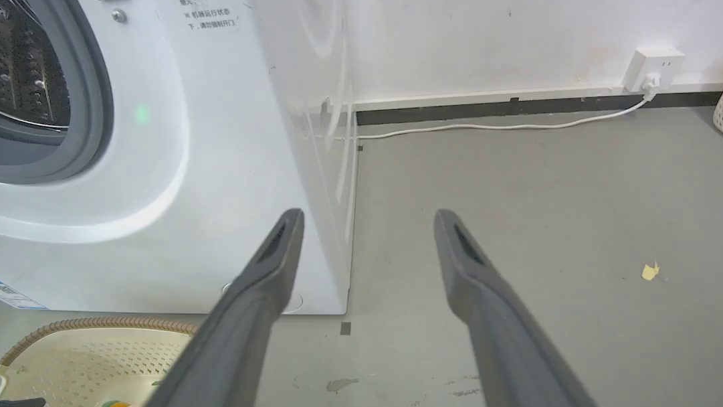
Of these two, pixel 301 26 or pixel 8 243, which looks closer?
pixel 301 26

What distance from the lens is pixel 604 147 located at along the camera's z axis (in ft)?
2.355

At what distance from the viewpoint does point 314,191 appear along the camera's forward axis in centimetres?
31.7

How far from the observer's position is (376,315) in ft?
1.745

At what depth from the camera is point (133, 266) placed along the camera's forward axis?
0.416m

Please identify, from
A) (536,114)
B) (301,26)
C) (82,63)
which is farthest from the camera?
(536,114)

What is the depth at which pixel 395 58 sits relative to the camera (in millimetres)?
739

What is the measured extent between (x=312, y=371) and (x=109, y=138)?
0.396m

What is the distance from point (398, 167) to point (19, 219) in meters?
0.632

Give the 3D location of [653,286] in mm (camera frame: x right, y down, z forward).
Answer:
(470, 133, 515)

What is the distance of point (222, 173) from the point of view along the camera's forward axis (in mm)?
286

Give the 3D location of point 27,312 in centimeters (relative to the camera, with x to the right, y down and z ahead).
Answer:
(-63.1, 20.7, 58.8)

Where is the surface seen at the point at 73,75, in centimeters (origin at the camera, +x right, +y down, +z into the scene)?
(-22.0, -9.8, 24.0)

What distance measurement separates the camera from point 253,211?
0.322m

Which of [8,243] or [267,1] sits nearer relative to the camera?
[267,1]

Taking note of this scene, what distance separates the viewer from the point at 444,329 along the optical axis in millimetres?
506

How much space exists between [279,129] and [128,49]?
0.120 metres

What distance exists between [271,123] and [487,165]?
591 mm

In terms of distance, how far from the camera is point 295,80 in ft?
0.881

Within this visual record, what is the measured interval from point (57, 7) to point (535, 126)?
0.845 m

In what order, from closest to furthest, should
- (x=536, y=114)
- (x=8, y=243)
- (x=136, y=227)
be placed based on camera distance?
(x=136, y=227)
(x=8, y=243)
(x=536, y=114)

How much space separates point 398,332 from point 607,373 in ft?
0.960

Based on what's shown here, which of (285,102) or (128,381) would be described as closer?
(285,102)
